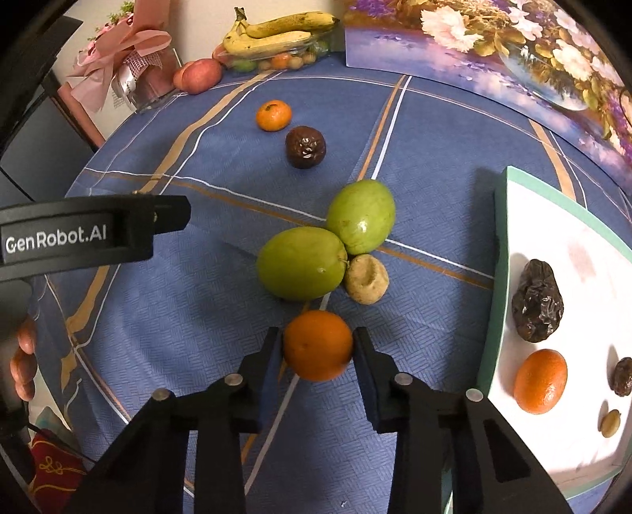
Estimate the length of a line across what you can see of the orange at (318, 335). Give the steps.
Actual span ≈ 3.5 cm
Edge pixels: (318, 309), (318, 382)
Span in the image = 382 - 309 = 73 px
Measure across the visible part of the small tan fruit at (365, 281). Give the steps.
Actual span ≈ 2.5 cm
Edge pixels: (355, 301), (377, 258)
Span in the image = √((377 - 355)² + (301 - 258)²) = 48 px
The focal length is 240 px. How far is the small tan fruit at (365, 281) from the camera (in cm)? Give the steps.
Depth = focal length · actual span / span in the image = 240 · 2.5 / 48 = 12.5 cm
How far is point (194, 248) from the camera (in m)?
0.167
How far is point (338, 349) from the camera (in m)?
0.103
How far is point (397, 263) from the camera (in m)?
0.141
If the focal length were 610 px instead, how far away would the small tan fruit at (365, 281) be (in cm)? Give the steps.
Depth = focal length · actual span / span in the image = 610 · 2.5 / 48 = 31.8 cm
